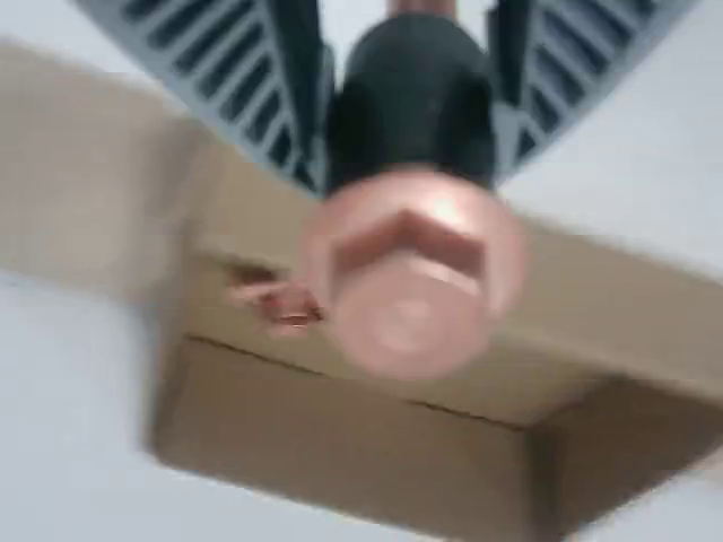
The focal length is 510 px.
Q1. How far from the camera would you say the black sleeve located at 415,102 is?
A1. approx. 103 millimetres

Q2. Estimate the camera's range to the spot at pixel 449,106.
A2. approx. 105 millimetres

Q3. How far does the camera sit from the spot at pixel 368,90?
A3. approx. 109 millimetres

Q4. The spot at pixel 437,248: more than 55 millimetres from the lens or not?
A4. yep

